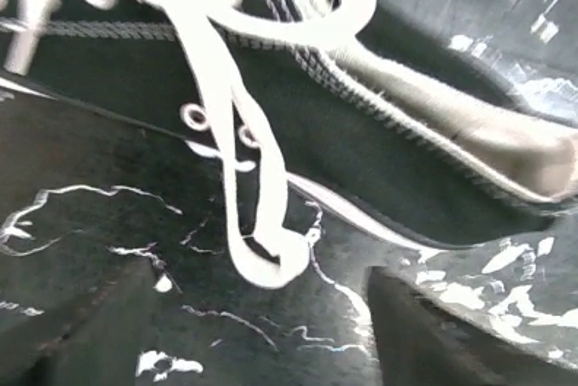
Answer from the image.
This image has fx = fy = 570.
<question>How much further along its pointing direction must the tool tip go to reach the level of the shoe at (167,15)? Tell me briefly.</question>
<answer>To be level with the shoe at (167,15), the gripper must still advance 1.9 inches.</answer>
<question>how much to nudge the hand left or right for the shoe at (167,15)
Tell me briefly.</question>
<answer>Measured left/right from the fingertips, the shoe at (167,15) sits 0.9 inches to the left.</answer>
